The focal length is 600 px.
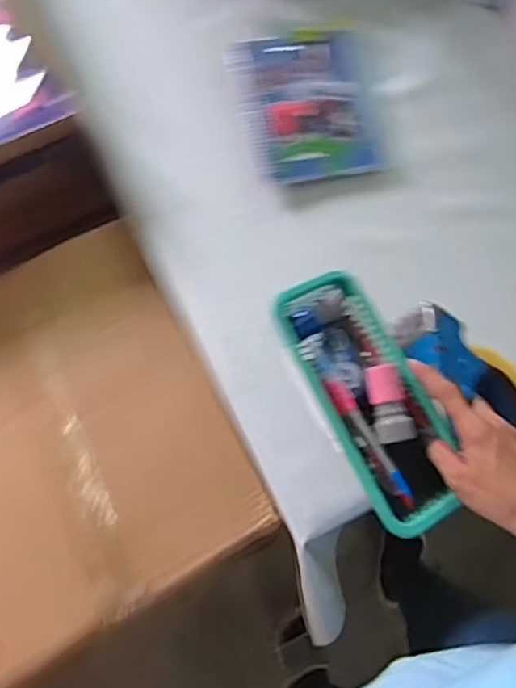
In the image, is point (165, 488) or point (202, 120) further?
point (165, 488)

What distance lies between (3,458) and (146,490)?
0.17m

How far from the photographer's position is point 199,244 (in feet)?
2.38

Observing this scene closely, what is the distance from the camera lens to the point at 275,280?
75.5 cm

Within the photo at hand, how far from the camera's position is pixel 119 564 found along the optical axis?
69.7 cm

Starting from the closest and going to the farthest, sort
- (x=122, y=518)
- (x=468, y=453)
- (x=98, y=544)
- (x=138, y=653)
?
1. (x=468, y=453)
2. (x=98, y=544)
3. (x=122, y=518)
4. (x=138, y=653)

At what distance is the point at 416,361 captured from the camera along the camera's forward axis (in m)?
0.55

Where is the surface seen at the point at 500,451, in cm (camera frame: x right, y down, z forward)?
(20.0, 8.6, 49.2)

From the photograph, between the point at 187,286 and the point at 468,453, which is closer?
the point at 468,453

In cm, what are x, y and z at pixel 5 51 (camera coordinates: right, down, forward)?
(-50.8, -59.9, 121.5)

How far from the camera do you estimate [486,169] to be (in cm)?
71.3

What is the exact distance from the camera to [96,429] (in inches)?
32.17

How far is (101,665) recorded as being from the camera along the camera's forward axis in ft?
5.51

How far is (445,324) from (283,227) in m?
0.27

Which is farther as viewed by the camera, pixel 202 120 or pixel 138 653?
pixel 138 653

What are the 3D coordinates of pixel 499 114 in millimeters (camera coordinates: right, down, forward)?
(300, -286, 686)

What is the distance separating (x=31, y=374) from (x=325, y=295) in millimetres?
412

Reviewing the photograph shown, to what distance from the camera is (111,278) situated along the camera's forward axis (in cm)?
84.7

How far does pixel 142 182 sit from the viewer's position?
2.383ft

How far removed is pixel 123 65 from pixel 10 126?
24.5 centimetres

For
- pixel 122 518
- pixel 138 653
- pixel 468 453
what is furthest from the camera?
pixel 138 653

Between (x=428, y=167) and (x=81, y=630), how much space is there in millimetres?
666

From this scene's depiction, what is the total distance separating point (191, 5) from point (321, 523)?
673 mm
